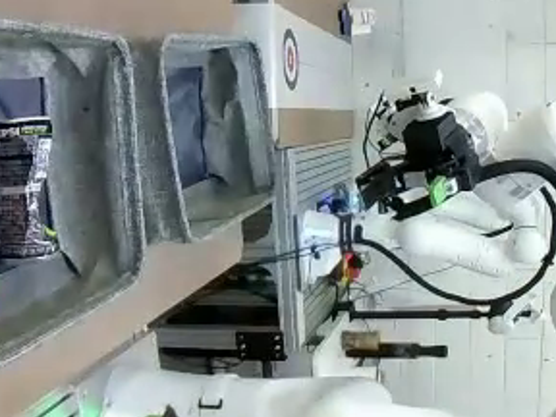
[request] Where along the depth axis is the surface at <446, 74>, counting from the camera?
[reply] 3.64 m
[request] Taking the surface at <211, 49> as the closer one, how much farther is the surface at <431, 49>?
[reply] 2.74 m
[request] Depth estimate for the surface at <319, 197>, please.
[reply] 2.39 m
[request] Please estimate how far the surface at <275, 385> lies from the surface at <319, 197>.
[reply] 1.49 m
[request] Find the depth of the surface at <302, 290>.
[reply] 2.09 m
